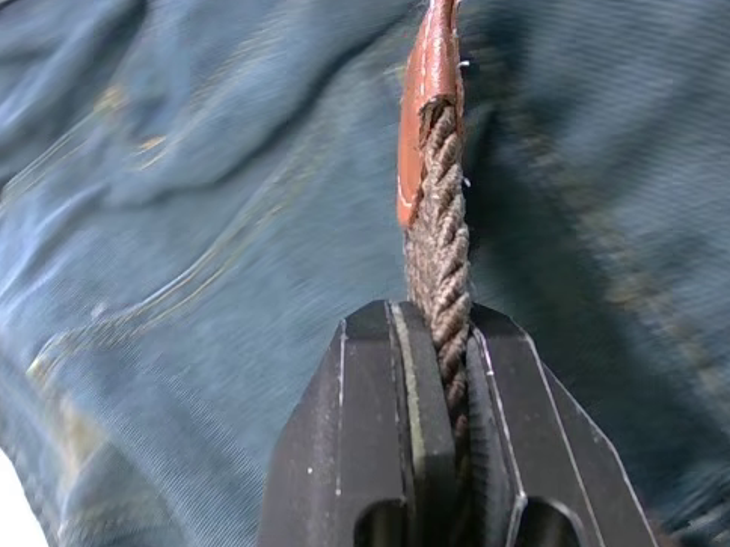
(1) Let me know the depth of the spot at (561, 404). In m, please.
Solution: Looks like 0.06 m.
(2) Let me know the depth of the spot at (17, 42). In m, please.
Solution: Looks like 0.24 m.
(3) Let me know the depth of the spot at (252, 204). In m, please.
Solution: Looks like 0.17 m.
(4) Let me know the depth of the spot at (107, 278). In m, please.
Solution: Looks like 0.22 m.
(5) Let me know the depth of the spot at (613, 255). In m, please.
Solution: Looks like 0.11 m.
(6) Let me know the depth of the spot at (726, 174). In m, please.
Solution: Looks like 0.10 m.
